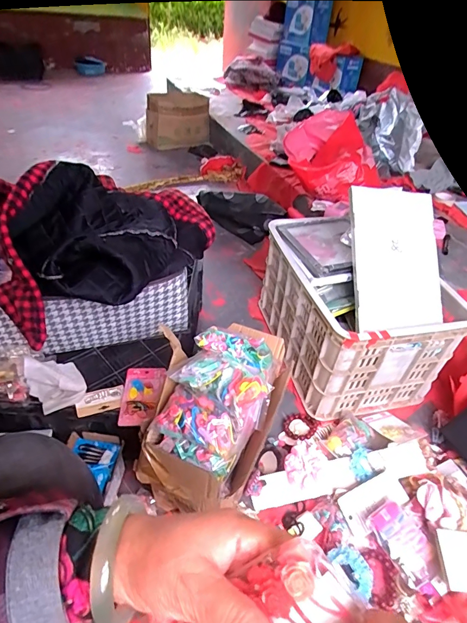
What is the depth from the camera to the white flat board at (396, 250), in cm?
88.5
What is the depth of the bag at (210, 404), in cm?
64.7
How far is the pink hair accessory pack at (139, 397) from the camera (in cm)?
74.5
